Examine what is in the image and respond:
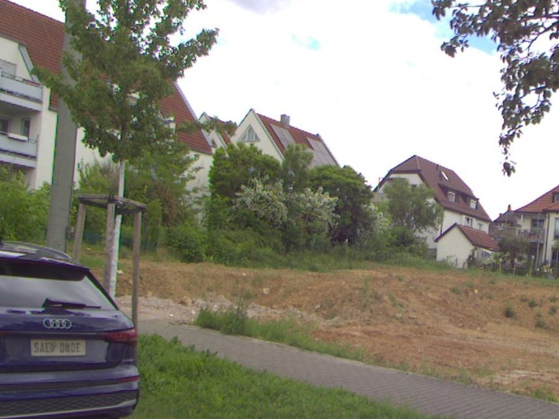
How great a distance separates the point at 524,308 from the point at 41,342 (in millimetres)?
20800

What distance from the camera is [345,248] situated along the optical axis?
42090 mm

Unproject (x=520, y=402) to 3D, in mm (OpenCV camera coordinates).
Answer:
(2872, 2215, 7166)

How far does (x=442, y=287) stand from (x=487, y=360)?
13504 millimetres

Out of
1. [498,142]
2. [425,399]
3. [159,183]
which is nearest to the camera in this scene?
[498,142]

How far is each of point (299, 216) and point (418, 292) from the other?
18.4m

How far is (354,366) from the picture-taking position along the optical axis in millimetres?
8989

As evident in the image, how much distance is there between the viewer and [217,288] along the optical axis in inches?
857

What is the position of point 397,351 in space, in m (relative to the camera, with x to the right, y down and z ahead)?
(2.19, 2.56, 11.77)

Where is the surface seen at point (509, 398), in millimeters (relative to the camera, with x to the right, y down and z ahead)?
(2803, 2233, 7394)

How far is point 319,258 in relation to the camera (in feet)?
131

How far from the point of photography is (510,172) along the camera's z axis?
18.6ft

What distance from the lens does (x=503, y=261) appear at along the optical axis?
5401cm

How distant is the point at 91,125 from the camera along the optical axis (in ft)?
29.0

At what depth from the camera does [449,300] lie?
2228cm

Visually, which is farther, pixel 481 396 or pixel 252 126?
pixel 252 126

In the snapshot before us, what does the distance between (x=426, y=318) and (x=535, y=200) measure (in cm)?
4865

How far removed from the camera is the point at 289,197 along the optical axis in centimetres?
3915

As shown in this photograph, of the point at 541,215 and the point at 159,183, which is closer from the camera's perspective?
the point at 159,183

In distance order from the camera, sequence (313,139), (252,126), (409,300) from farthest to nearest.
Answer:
(313,139), (252,126), (409,300)

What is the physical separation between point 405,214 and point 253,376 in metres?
52.5

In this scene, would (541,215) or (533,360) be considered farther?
(541,215)

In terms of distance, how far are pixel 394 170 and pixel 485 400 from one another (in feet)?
213
